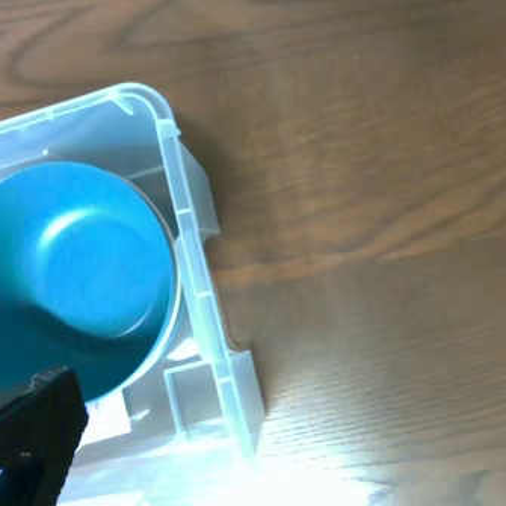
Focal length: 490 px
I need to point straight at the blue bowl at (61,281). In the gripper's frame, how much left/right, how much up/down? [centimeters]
Move 20 centimeters left and 13 centimeters down.

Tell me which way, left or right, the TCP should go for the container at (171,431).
I'm going with left.

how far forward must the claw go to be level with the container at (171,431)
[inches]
The container at (171,431): 9 inches.

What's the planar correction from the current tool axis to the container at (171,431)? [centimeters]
It's 12 centimeters left and 25 centimeters down.

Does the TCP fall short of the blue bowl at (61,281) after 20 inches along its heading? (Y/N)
N

